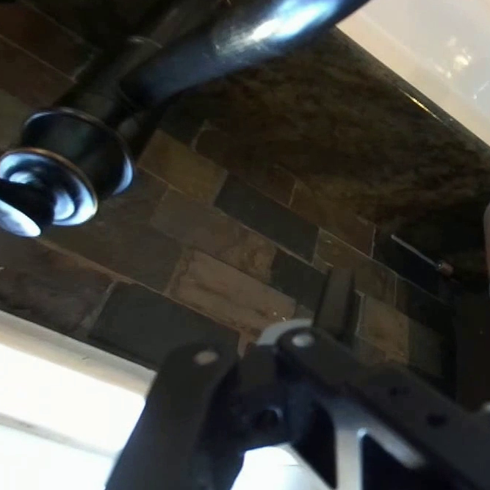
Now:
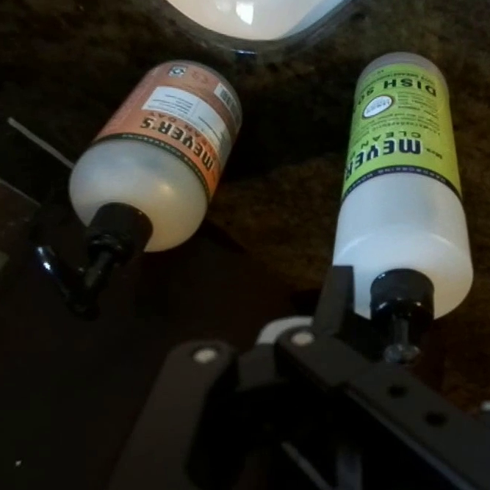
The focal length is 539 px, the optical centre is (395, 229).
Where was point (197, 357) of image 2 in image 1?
on the gripper
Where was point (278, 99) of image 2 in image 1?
out of view
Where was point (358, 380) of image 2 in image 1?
on the gripper
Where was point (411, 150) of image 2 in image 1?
out of view
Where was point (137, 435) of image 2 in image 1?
on the gripper
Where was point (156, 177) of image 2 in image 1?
out of view
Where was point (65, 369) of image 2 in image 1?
out of view
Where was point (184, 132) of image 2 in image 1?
out of view
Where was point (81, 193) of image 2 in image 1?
out of view
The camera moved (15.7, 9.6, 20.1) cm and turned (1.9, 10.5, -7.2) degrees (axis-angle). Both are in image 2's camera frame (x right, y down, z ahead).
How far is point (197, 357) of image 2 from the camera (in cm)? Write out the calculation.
In image 1: it moves with the camera, so can't triangulate
Depth by eye ≈ 10.6 cm
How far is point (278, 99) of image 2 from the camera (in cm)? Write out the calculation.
In image 1: out of view, so can't triangulate
Depth by eye ≈ 36.9 cm
